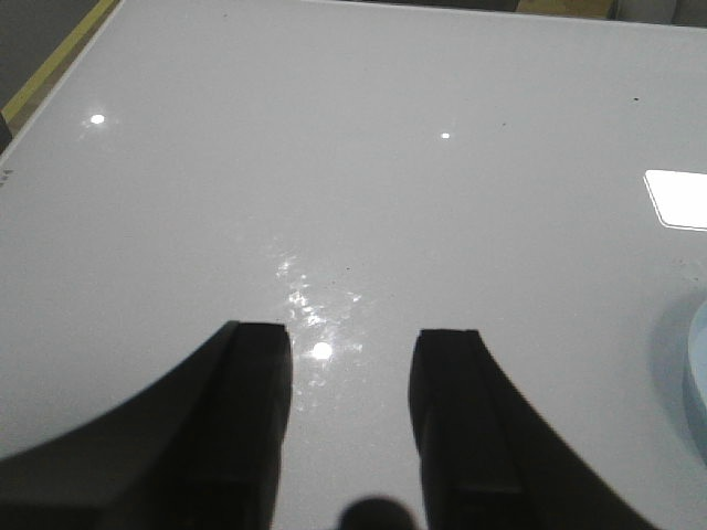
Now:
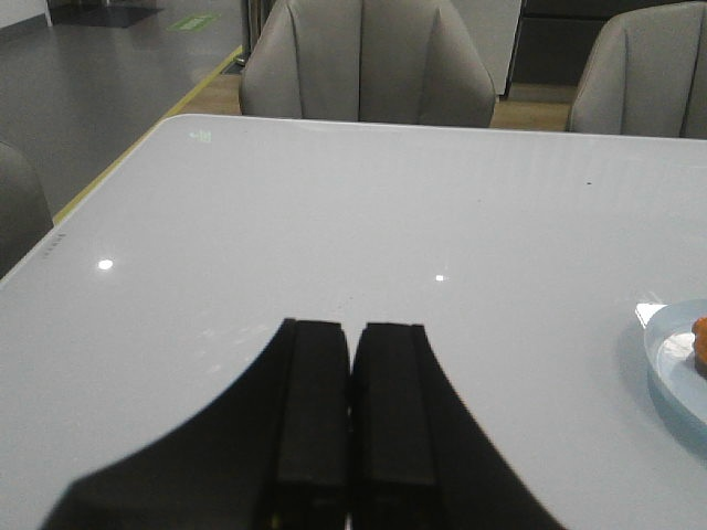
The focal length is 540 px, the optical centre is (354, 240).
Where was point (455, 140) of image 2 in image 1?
[479, 32]
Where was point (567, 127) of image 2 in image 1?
[612, 11]
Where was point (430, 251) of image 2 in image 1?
[442, 200]
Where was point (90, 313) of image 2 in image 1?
[42, 288]
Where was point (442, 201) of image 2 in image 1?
[459, 126]
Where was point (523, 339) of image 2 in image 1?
[545, 330]
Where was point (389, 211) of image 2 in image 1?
[396, 140]
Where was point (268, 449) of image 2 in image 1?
on the gripper
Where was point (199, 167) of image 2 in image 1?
[169, 71]
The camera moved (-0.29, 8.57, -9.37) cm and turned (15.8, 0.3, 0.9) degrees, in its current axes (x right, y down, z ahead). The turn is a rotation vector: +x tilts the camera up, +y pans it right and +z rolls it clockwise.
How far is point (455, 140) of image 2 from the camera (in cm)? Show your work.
Match in image 1: (479, 32)
Lens distortion: small
Without the rotation = (479, 32) rotated by (-15.8, -0.3, -0.9) degrees = (466, 189)
Parallax in y = 189 - 140 = 49 px
Pixels from centre = 189 - 240 = -51 px
Depth = (focal length · move down - pixels from centre · move ahead) / parallax = (540 · 8.57 - (-51) · (-9.37)) / 49 = (4627.8 - 477.87) / 49 = 4149.93 / 49 = 84.7 cm
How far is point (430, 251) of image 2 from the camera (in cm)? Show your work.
Match in image 1: (442, 200)
Lens distortion: small
Without the rotation = (442, 200) rotated by (-15.8, -0.3, -0.9) degrees = (441, 349)
Parallax in y = 349 - 251 = 98 px
Pixels from centre = 349 - 240 = 109 px
Depth = (focal length · move down - pixels from centre · move ahead) / parallax = (540 · 8.57 - 109 · (-9.37)) / 98 = (4627.8 - (-1021.33)) / 98 = 5649.13 / 98 = 57.6 cm
